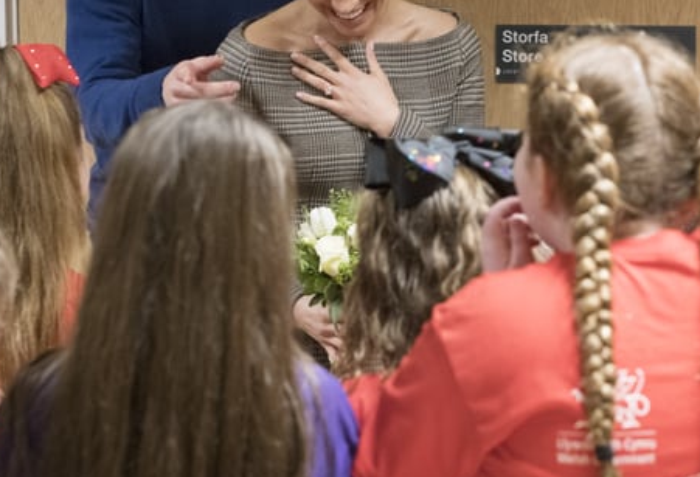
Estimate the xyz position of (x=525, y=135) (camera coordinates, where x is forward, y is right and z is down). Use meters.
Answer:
(1.47, 0.17, -0.10)

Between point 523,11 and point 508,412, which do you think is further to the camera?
point 523,11

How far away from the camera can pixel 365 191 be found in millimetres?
1731

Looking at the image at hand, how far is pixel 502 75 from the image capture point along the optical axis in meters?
3.41

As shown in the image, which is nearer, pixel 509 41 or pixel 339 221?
pixel 339 221

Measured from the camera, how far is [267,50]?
2559 millimetres

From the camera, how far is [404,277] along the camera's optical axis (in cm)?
165

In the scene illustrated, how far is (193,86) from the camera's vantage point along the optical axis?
2.50m

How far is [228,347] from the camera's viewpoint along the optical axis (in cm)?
137

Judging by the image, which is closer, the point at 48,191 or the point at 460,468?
the point at 460,468

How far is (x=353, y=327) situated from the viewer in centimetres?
168

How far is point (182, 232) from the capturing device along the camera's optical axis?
1369 mm

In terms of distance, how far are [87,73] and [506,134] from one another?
52.1 inches

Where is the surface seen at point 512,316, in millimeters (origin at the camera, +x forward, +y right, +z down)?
(1359, 151, 72)

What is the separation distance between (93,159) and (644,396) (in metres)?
2.09

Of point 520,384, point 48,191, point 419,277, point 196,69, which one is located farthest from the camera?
point 196,69

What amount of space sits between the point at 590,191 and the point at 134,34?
173cm

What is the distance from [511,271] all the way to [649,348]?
0.16m

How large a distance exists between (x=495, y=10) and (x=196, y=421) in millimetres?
2194

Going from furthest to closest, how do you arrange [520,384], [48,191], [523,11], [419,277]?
[523,11]
[48,191]
[419,277]
[520,384]

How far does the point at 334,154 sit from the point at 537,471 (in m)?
1.19

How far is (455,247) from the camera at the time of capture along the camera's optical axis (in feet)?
5.42

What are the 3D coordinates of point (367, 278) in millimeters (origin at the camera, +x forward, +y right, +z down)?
(1680, 19, 46)
